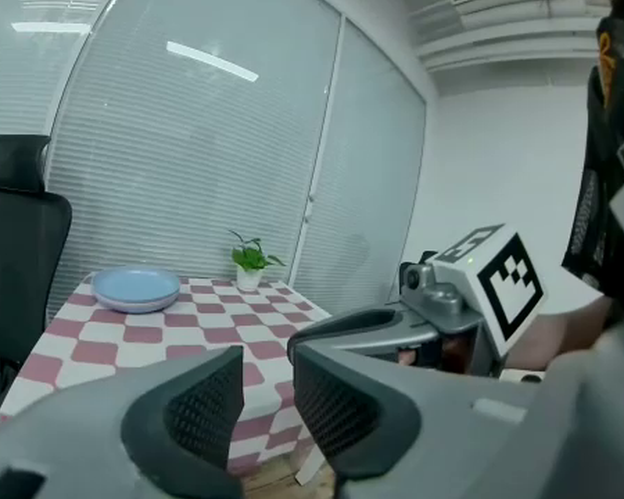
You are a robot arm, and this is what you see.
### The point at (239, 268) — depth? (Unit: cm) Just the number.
74.9

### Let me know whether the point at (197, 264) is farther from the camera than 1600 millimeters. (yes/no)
No.

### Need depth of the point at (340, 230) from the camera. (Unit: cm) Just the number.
123.4

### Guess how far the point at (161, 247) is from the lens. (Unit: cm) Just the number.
66.6

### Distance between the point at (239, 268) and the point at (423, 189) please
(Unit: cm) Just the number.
171.6

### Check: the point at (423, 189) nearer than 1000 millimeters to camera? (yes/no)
No.

